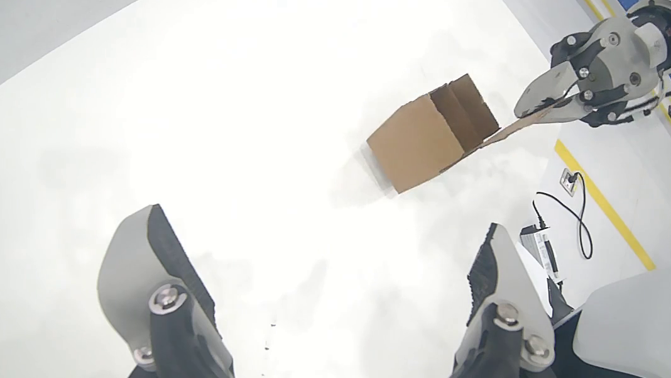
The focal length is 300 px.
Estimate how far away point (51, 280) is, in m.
0.235
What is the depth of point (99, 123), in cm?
27.2
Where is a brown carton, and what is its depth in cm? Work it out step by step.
Pixel: (425, 146)
Edges: (409, 102), (447, 169)
Span in the image = √((447 − 409)² + (169 − 102)²) = 77 px
Actual span ≈ 8.4 cm
Distance from the camera = focal length × actual span / span in the image = 300 × 8.4 / 77 = 32.7 cm
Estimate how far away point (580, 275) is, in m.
1.487
